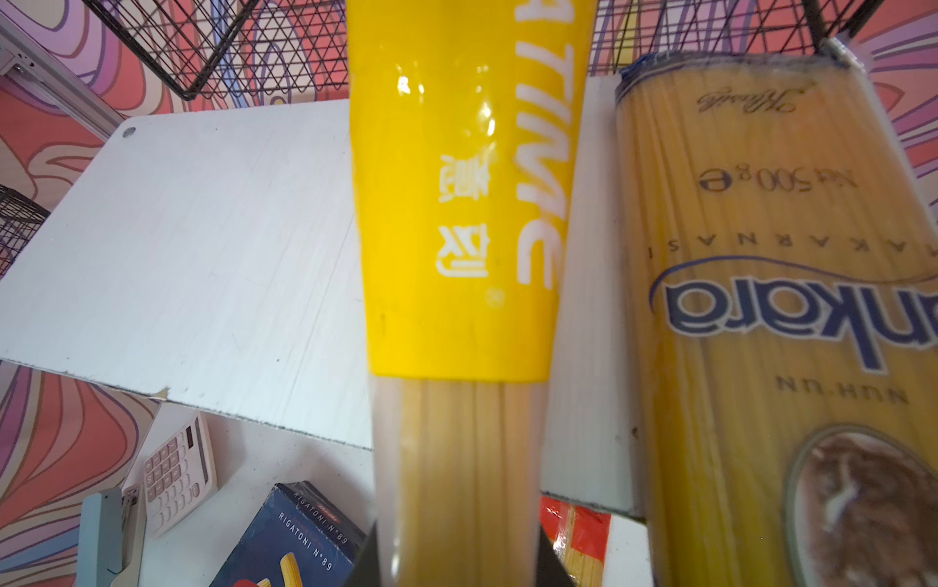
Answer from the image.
> Does 11 cm of forward motion undershoot the spaghetti box at column 301, row 543, in terms of where the gripper's fingertips end up? Return a boolean.
true
> is the spaghetti box at column 301, row 543 right of your jaws? Return a boolean.
false
> Looking from the yellow-ended spaghetti bag at column 783, row 243 in the image, is the spaghetti box at column 301, row 543 up or down?
down
> From the camera's view, is the yellow-ended spaghetti bag at column 783, row 243 positioned to the right of the gripper? Return a boolean.
true
> Hey, can you tell me whether the yellow-ended spaghetti bag at column 783, row 243 is closer to the camera or farther from it than the spaghetti box at column 301, row 543?
closer
